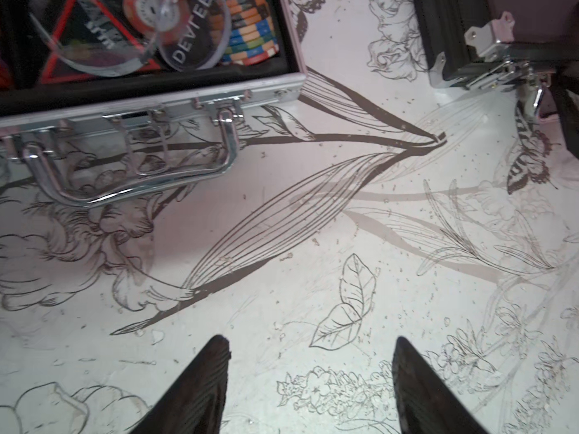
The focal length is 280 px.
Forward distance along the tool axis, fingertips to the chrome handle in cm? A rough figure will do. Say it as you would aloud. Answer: nine centimetres
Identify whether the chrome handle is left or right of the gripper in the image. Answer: left
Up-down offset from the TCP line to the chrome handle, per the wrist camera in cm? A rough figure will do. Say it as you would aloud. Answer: up by two centimetres
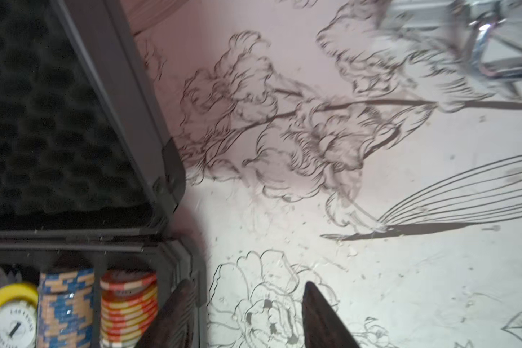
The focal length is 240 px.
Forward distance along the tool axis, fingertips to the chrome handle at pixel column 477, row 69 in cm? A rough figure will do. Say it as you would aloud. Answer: eleven centimetres
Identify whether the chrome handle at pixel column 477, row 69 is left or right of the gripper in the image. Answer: right
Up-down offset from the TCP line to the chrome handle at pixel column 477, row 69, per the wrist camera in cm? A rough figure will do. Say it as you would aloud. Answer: up by six centimetres
